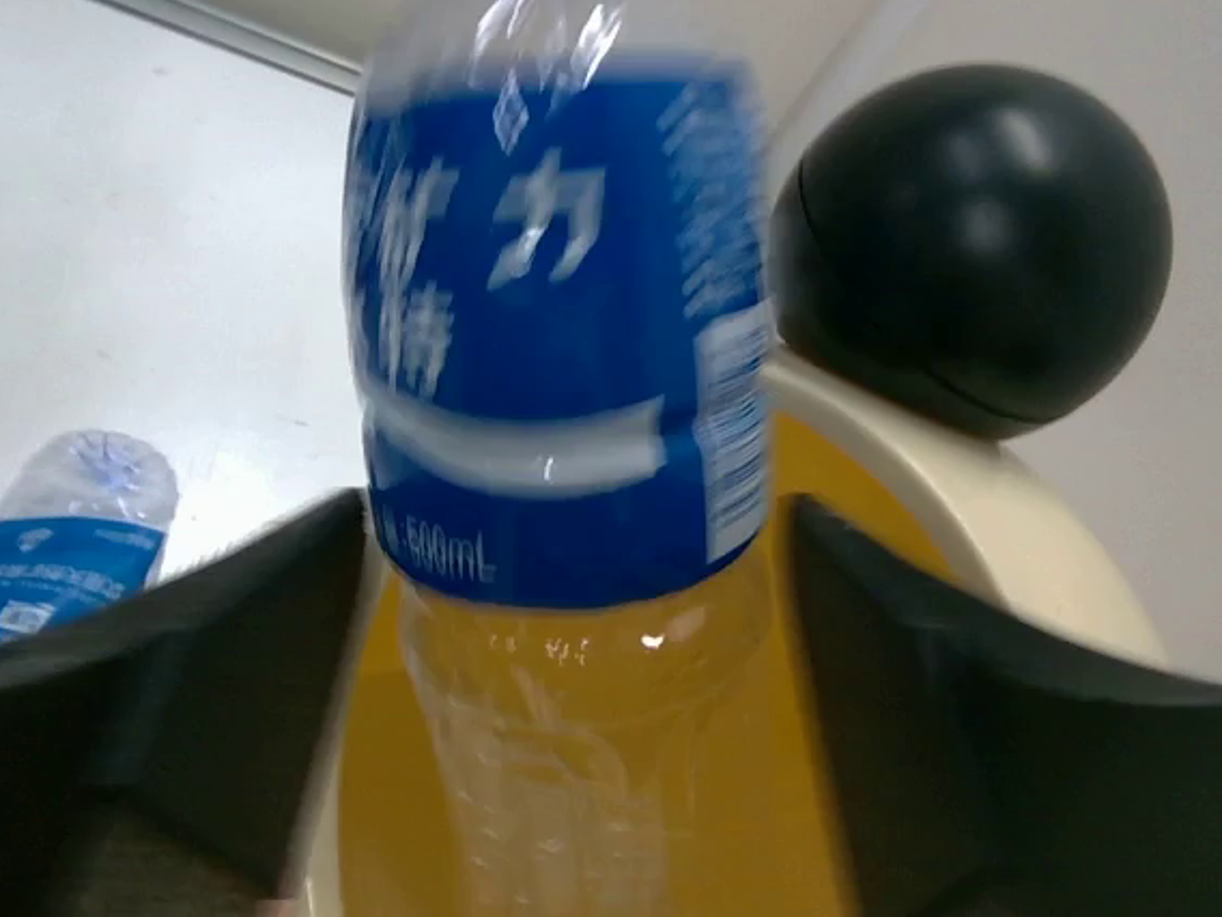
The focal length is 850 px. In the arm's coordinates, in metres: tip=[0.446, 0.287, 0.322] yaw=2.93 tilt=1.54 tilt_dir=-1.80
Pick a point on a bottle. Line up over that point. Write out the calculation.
Bottle: pixel (614, 468)
Where the gripper would land: (249, 830)
Offset right in the picture: about -0.014 m (measured parallel to the ground, though from here the point appears right of the landing spot)
Offset up in the picture: about -0.017 m (measured parallel to the ground, though from here the point appears above the landing spot)
Picture right, in the arm's axes = (cos(yaw), sin(yaw)) = (cos(2.93), sin(2.93)) = (-0.978, 0.210)
Picture up, in the arm's axes = (-sin(yaw), cos(yaw)) = (-0.210, -0.978)
Move = offset right * picture right + offset up * picture up = -0.014 * (-0.978, 0.210) + (-0.017) * (-0.210, -0.978) = (0.017, 0.014) m
Target = tip + move = (0.446, 0.287) + (0.017, 0.014) = (0.463, 0.301) m
Distance to move = sqrt(0.017^2 + 0.014^2) = 0.022 m
Lined up before moving (within 0.02 m)? 0.022 >= 0.02, so no
